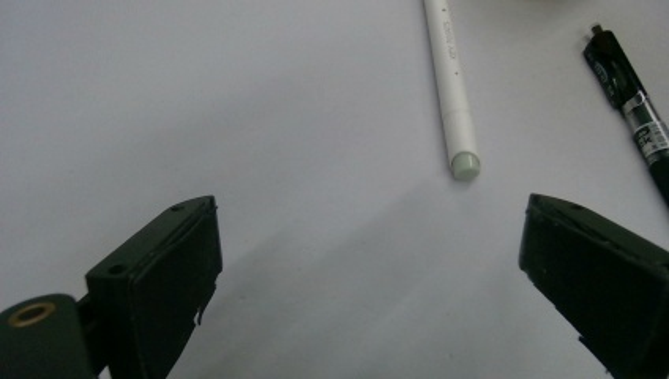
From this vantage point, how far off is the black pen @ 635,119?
roughly 0.167 m
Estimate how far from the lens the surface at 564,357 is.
roughly 0.118 m
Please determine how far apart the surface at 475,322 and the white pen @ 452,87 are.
roughly 0.102 m
